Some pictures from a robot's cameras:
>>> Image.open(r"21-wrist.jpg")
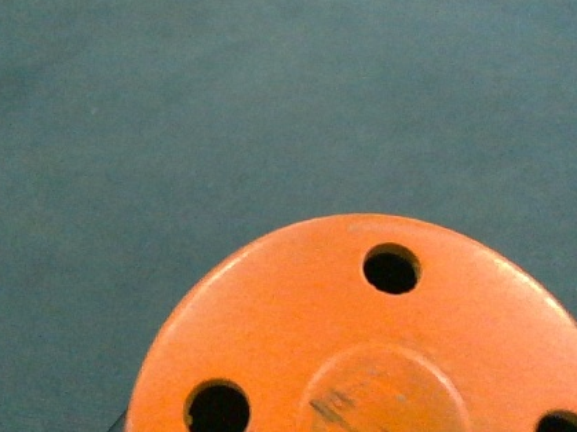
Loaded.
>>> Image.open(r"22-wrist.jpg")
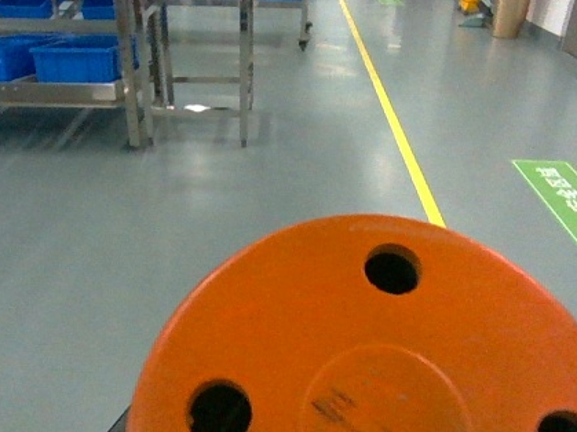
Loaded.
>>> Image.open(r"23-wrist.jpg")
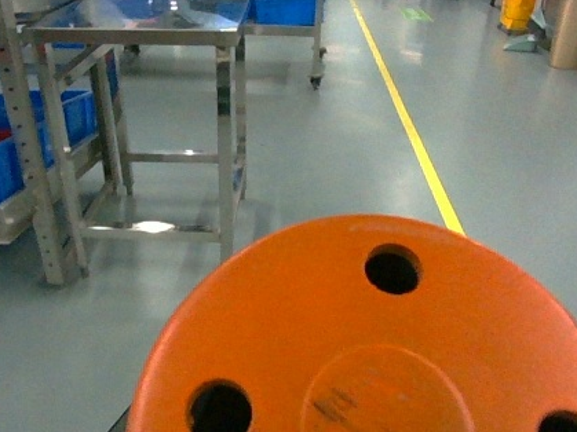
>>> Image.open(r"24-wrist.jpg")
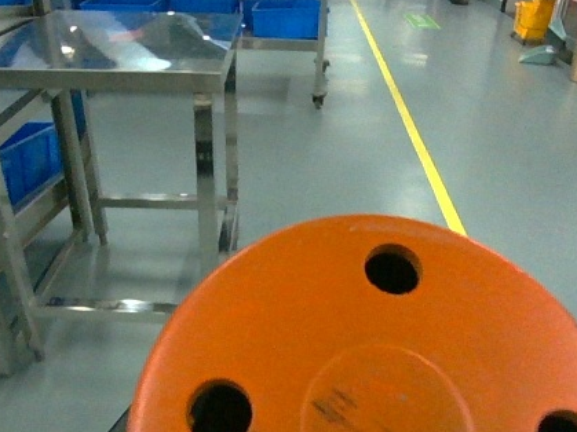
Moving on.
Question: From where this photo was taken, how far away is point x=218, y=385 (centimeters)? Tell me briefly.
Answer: Roughly 7.4 centimetres from the viewpoint.

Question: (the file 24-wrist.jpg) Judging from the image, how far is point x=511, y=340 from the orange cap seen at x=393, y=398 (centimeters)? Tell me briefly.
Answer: About 1.9 centimetres apart.

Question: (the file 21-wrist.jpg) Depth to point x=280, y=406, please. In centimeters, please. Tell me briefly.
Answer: Roughly 7.0 centimetres.

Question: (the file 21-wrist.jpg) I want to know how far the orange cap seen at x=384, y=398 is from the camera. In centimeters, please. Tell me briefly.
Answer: About 7.0 centimetres.

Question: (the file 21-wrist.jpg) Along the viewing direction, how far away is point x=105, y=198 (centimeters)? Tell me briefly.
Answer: Point x=105, y=198 sits about 45.5 centimetres away.

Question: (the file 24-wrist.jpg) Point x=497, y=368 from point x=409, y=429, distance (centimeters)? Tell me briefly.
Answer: 1.5 centimetres or so.

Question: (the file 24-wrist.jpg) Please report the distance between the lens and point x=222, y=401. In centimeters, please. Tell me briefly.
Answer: That's 7.5 centimetres.

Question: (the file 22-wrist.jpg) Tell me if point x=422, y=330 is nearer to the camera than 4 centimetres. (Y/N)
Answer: N

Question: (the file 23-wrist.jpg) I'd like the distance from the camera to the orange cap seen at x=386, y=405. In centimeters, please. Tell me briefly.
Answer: Depth: 7.2 centimetres.

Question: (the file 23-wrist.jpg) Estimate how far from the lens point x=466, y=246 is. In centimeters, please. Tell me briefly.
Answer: I'd say 8.8 centimetres.

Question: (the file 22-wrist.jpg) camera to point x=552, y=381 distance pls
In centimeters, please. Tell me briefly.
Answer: The depth is 7.6 centimetres.

